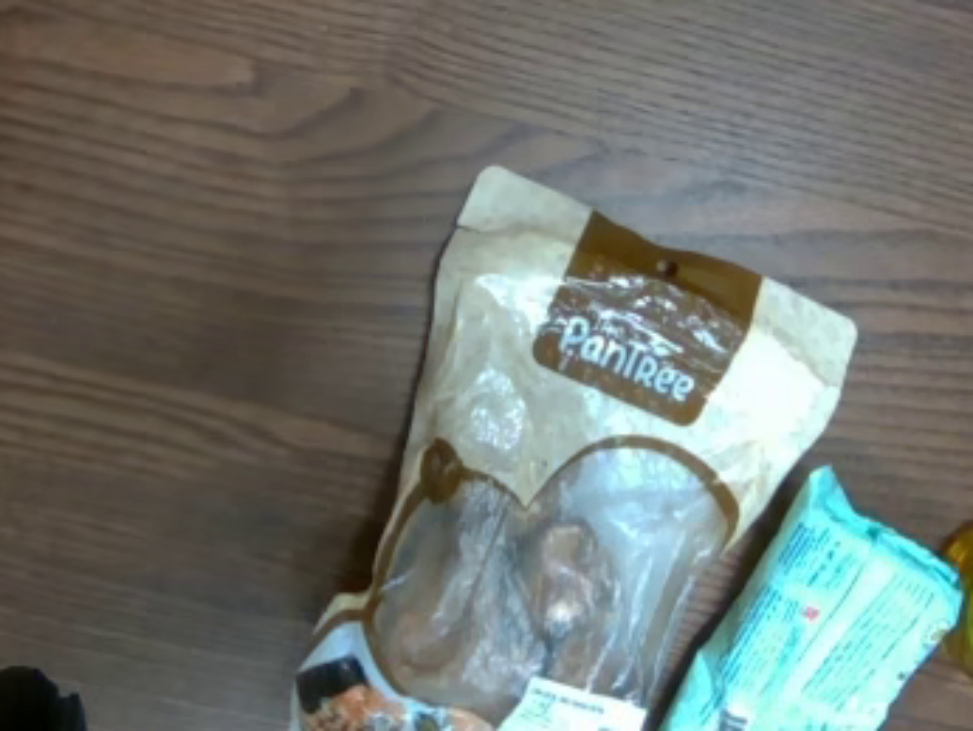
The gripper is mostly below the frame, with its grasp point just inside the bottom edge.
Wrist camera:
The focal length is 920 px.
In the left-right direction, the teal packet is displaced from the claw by 0.12 meters to the right.
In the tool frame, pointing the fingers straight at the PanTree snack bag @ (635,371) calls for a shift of 0.04 meters to the right and 0.06 meters down.
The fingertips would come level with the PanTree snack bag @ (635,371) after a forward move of 0.23 meters.
